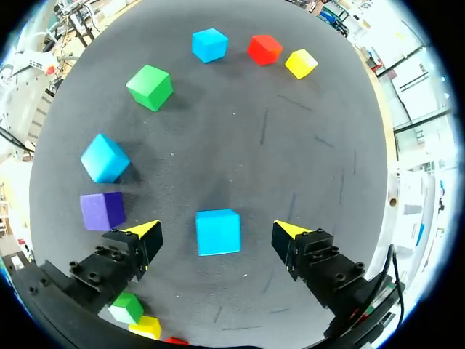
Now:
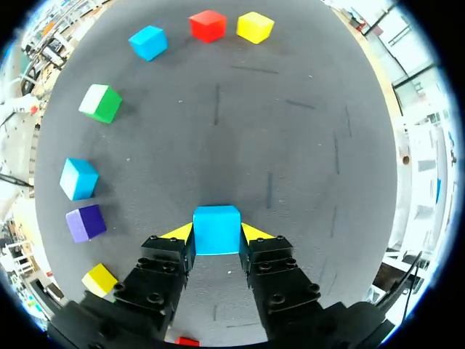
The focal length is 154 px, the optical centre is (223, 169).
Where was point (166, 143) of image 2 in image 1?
[214, 149]
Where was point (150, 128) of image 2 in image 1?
[200, 130]
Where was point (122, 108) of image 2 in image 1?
[171, 100]
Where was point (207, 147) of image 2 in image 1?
[251, 162]
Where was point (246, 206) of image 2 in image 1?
[272, 217]
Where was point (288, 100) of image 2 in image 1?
[316, 137]
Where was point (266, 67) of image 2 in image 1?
[304, 103]
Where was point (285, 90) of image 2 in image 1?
[315, 127]
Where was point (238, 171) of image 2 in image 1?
[272, 188]
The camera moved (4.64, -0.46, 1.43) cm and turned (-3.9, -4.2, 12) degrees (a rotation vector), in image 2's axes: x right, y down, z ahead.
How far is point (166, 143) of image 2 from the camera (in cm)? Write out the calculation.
Same point in image 1: (214, 149)
Lens distortion: small
Without the rotation = (214, 149) rotated by (3.9, 4.2, -12) degrees = (220, 140)
Shift in x = 220 − 166 = 54 px
Pixels from centre = 220 − 223 = -3 px
Depth = (focal length × move right − pixels from centre × move ahead) / shift = (154 × 4.64 − (-3) × 1.43) / 54 = (714.56 − (-4.29)) / 54 = 718.85 / 54 = 13.3 cm
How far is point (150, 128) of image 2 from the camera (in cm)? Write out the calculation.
Same point in image 1: (200, 130)
Lens distortion: too large to triangulate
Depth ≈ 12.3 cm
